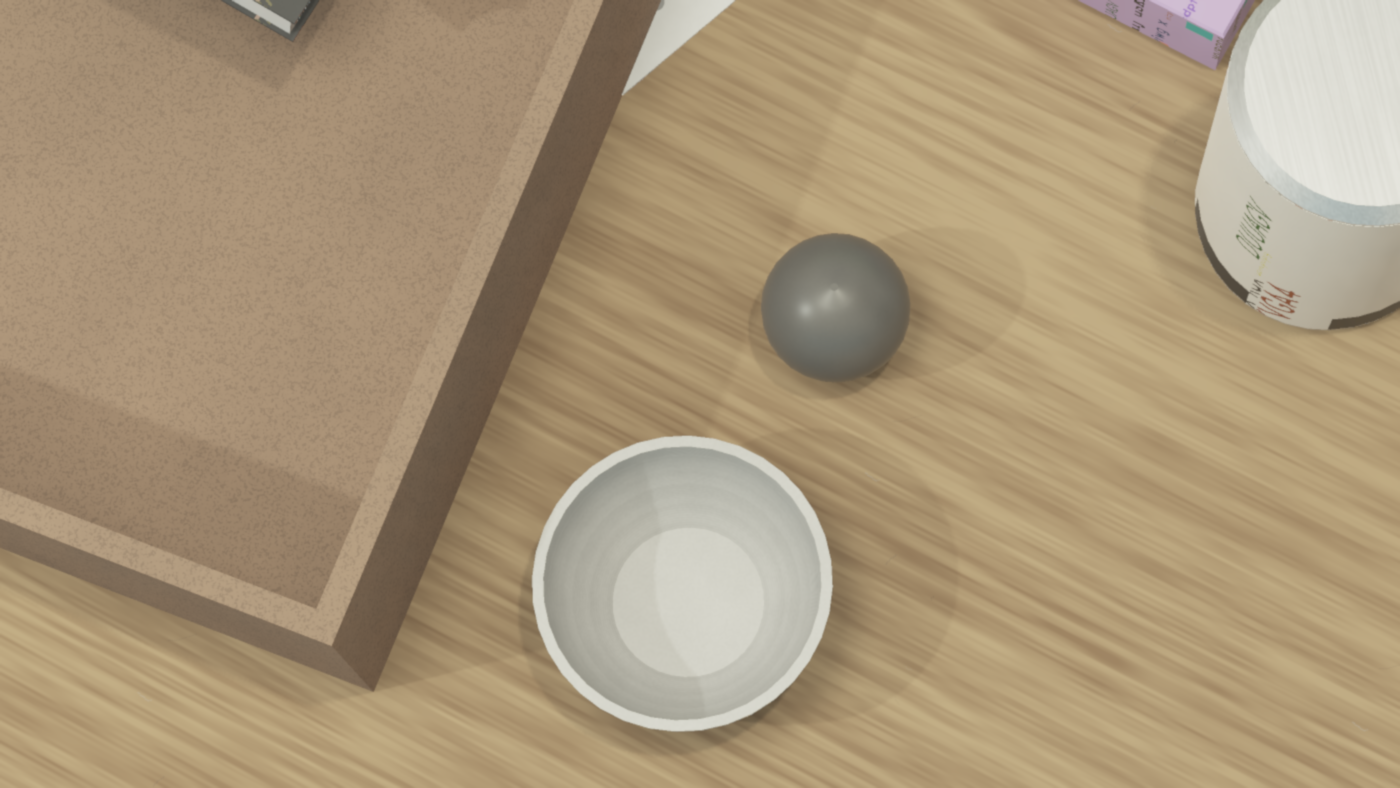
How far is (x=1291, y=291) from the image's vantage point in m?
0.951

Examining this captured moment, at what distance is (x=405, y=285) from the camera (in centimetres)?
100.0

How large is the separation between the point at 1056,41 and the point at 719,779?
24.2cm

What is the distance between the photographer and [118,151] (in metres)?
1.016

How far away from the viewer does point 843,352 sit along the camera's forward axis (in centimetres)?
95.5

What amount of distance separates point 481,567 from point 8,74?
0.211 meters

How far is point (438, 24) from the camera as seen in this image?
1.020 meters

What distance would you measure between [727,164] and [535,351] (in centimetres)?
8.0

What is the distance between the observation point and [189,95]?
101.9cm

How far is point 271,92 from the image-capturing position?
1018mm

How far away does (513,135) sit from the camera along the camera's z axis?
3.314 ft

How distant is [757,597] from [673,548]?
0.092ft

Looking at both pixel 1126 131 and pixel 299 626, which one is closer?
pixel 299 626

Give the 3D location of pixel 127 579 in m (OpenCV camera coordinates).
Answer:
(-0.158, 0.051, 0.939)

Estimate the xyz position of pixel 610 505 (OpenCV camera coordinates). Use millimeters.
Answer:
(-25, 32, 967)
